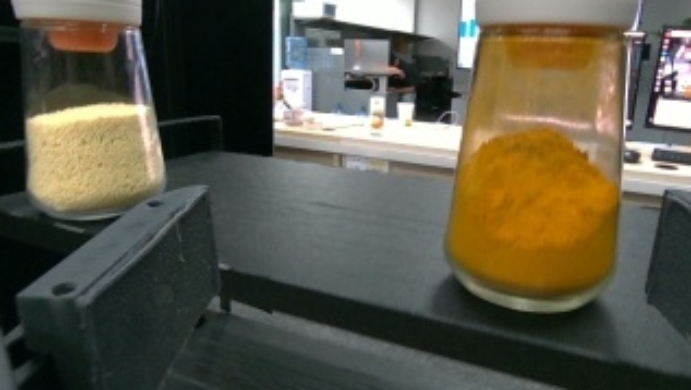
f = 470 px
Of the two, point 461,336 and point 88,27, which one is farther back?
Point 88,27
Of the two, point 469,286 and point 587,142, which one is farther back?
Point 469,286
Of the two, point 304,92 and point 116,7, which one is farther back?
Point 304,92
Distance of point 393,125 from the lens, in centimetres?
201.1 cm
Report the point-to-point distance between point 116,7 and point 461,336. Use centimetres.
21.8 cm
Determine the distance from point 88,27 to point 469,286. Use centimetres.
21.1 cm
